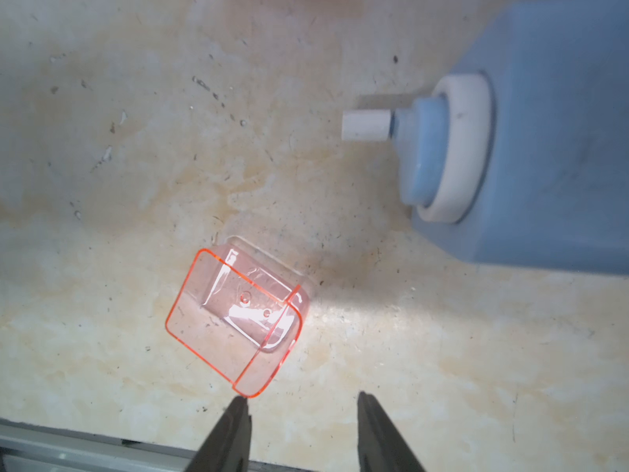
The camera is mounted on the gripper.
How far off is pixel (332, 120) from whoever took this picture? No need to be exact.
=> 13 centimeters.
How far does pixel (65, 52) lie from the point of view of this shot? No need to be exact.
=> 14 centimeters.
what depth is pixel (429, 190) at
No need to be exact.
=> 7 centimeters.
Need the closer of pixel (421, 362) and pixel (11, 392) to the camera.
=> Pixel (421, 362).
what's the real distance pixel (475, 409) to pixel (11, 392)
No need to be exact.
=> 33 centimeters.
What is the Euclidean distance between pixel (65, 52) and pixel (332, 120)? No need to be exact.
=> 15 centimeters.
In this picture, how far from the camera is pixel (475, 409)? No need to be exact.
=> 15 centimeters.
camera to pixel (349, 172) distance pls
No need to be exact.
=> 13 centimeters.
